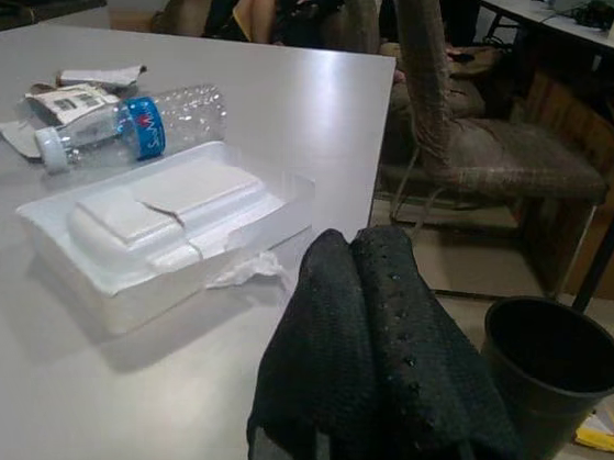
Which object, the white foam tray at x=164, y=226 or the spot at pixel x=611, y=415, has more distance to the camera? the spot at pixel x=611, y=415
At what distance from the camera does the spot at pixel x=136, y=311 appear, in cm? 22.3 centimetres
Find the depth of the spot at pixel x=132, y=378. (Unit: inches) 7.9 inches
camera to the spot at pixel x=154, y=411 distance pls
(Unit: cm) 19.0 centimetres
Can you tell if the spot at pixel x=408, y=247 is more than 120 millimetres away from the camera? nope
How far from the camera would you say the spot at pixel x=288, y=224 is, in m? 0.290 metres
